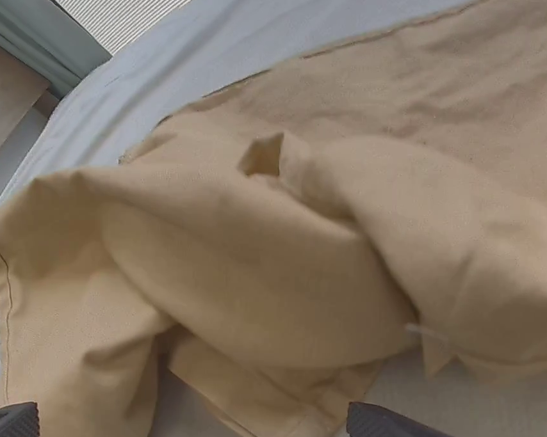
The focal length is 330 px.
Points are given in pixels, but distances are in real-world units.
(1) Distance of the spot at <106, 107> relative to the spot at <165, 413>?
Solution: 0.565 metres
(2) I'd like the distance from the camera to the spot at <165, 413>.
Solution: 0.138 metres
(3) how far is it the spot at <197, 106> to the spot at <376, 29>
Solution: 0.164 metres
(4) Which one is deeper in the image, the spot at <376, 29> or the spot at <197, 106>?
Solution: the spot at <197, 106>
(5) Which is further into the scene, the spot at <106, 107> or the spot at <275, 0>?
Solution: the spot at <106, 107>
